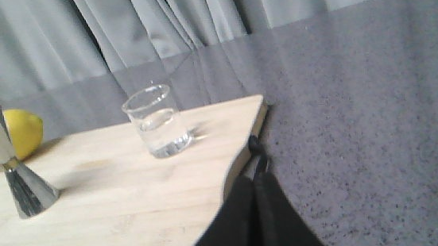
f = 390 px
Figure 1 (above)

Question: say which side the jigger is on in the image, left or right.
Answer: Left

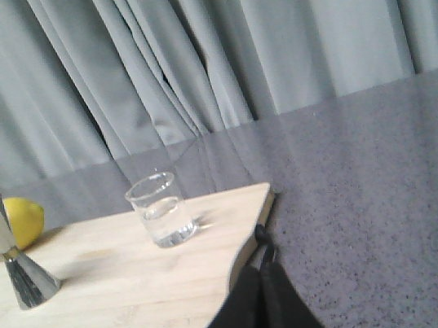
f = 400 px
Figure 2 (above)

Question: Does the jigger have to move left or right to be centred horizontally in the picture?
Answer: Right

